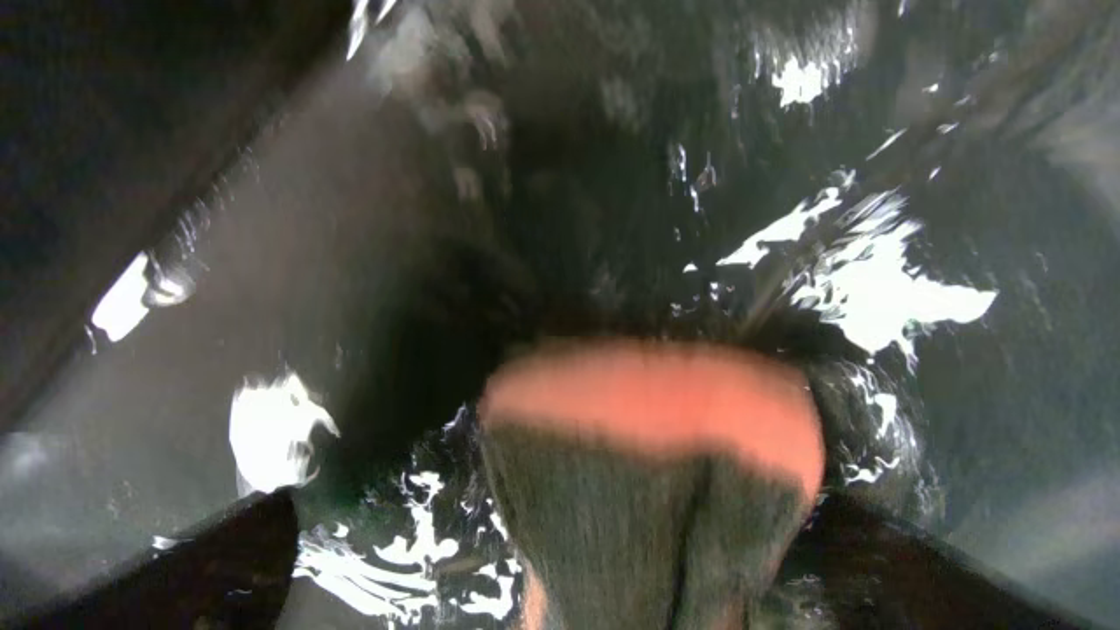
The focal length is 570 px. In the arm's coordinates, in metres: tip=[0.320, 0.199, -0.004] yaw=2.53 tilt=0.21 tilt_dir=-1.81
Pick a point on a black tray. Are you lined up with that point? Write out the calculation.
Black tray: at (209, 226)
Going straight down, the gripper lands at: (556, 517)
Gap right in the image ≈ -0.056 m
Gap up in the image ≈ 0.047 m
Image right, in the arm's axes = (cos(yaw), sin(yaw)) = (cos(2.53), sin(2.53)) = (-0.819, 0.574)
Image up, in the arm's axes = (-sin(yaw), cos(yaw)) = (-0.574, -0.819)
Move = gap right × image right + gap up × image up = -0.056 × (-0.819, 0.574) + 0.047 × (-0.574, -0.819) = (0.019, -0.071) m
Target = tip + move = (0.320, 0.199) + (0.019, -0.071) = (0.339, 0.128) m
Distance to move = √(0.019² + (-0.071)²) = 0.073 m
Lined up (within 0.02 m)? 0.073 ≥ 0.02, so no
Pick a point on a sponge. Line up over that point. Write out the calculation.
Sponge: at (648, 412)
Going straight down, the gripper lands at: (556, 517)
Gap right in the image ≈ 0.013 m
Gap up in the image ≈ 0.025 m
Image right, in the arm's axes = (cos(yaw), sin(yaw)) = (cos(2.53), sin(2.53)) = (-0.819, 0.574)
Image up, in the arm's axes = (-sin(yaw), cos(yaw)) = (-0.574, -0.819)
Move = gap right × image right + gap up × image up = 0.013 × (-0.819, 0.574) + 0.025 × (-0.574, -0.819) = (-0.025, -0.013) m
Target = tip + move = (0.320, 0.199) + (-0.025, -0.013) = (0.295, 0.186) m
Distance to move = √((-0.025)² + (-0.013)²) = 0.028 m
Lined up already (within 0.02 m)? 0.028 ≥ 0.02, so no
